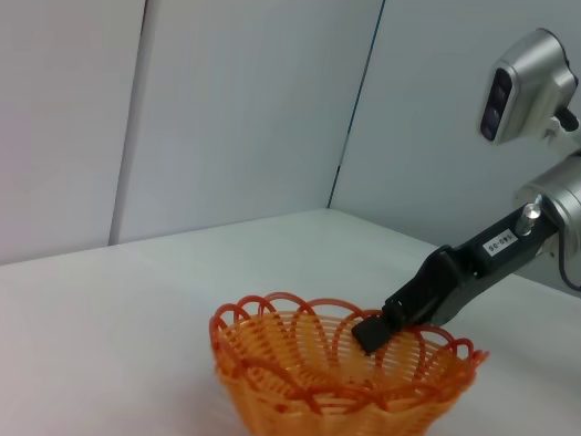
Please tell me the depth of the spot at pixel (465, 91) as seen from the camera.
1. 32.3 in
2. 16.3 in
1. 32.3 in
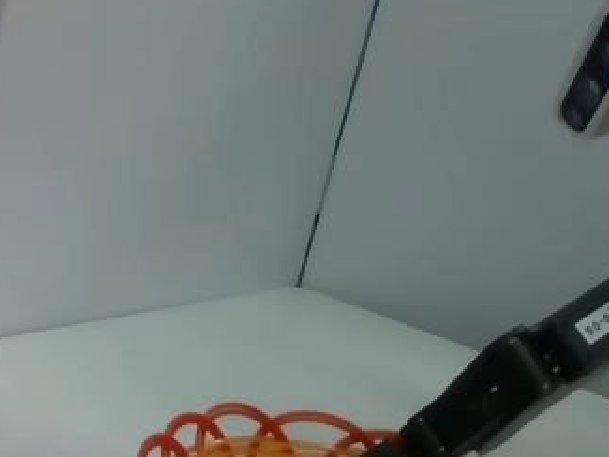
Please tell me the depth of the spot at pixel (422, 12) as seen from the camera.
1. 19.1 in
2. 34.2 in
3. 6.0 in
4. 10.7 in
2. 34.2 in
